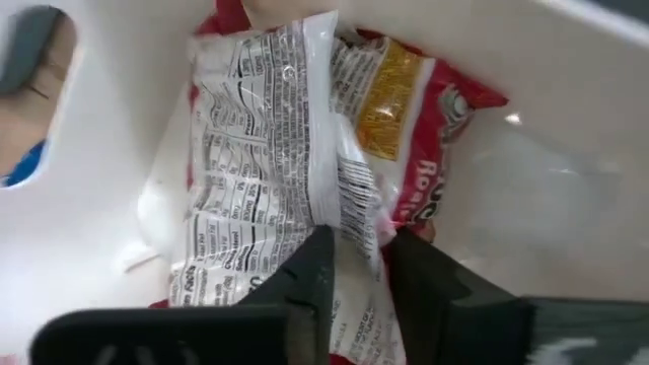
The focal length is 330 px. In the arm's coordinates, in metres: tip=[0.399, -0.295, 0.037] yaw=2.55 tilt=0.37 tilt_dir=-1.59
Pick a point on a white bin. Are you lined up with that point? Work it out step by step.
White bin: pixel (544, 224)
Spot straight below the gripper: (362, 238)
Gap right in the picture ≈ 0.071 m
Gap up in the picture ≈ 0.001 m
Picture right, in the arm's axes = (cos(yaw), sin(yaw)) = (cos(2.55), sin(2.55)) = (-0.830, 0.558)
Picture up, in the arm's axes = (-sin(yaw), cos(yaw)) = (-0.558, -0.830)
Move = gap right × picture right + gap up × picture up = 0.071 × (-0.830, 0.558) + 0.001 × (-0.558, -0.830) = (-0.059, 0.039) m
Target = tip + move = (0.399, -0.295) + (-0.059, 0.039) = (0.340, -0.256) m
Distance to move = √((-0.059)² + 0.039²) = 0.071 m
Lined up (within 0.02 m)? 0.071 ≥ 0.02, so no
